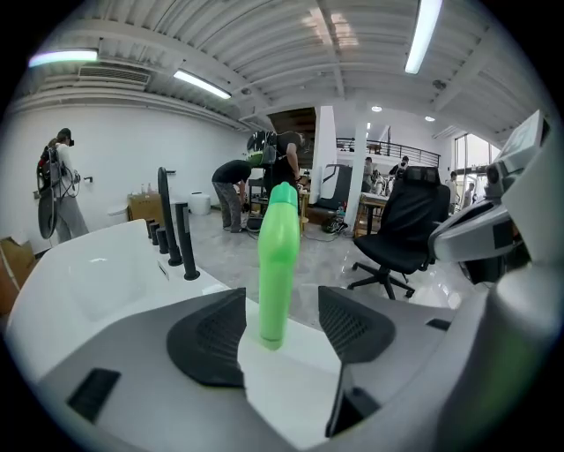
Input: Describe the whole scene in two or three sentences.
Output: A gripper holds a bright green, bottle-shaped object above a white surface in a bright indoor workspace. Several people are standing or bending over in the background, some of them wearing backpacks. The room has white walls, a ribbed white ceiling with long lights, and a shiny grey floor.
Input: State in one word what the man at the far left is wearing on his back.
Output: Backpack
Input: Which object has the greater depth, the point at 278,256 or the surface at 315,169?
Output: surface at 315,169
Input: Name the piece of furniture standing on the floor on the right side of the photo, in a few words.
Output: A black office chair
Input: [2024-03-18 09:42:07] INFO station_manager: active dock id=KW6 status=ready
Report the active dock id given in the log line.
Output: KW6
